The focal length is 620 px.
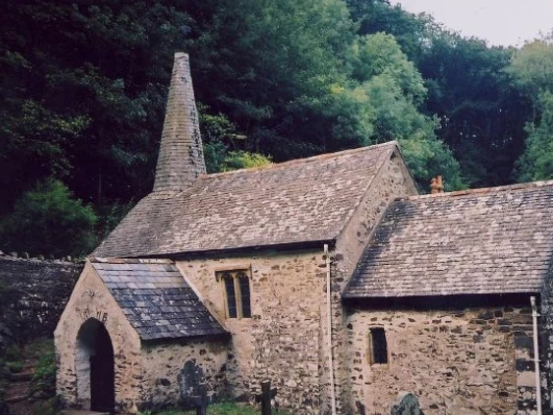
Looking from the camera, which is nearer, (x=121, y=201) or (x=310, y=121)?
(x=121, y=201)

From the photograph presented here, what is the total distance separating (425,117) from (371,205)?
1895 centimetres

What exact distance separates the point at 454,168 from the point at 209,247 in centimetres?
1930

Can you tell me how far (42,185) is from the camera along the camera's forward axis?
54.1 ft

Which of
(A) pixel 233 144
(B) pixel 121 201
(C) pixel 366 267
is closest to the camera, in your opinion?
(C) pixel 366 267

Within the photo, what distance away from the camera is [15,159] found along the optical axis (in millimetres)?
14284

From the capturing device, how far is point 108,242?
17994 millimetres

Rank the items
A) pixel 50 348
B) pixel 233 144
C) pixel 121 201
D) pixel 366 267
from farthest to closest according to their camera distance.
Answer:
1. pixel 233 144
2. pixel 121 201
3. pixel 50 348
4. pixel 366 267

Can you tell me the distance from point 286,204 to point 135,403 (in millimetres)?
5630

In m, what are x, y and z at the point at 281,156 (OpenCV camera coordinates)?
(0.25, -2.24, 27.82)

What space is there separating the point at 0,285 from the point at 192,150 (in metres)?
6.81

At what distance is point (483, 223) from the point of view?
1258 centimetres

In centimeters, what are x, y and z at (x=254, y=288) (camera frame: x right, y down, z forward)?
(-51, 191, 1469)

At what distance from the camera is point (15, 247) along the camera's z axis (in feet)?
57.9

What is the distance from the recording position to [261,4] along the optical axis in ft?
56.8

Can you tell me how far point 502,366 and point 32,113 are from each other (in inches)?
435

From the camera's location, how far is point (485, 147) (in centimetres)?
3177

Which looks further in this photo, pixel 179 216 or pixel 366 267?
pixel 179 216

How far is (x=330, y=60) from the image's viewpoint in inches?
1085

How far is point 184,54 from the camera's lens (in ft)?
68.1

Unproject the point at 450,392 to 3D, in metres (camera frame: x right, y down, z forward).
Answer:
(3.37, 3.58, 11.68)

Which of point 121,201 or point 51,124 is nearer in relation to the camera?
point 51,124

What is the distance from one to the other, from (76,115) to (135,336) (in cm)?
634
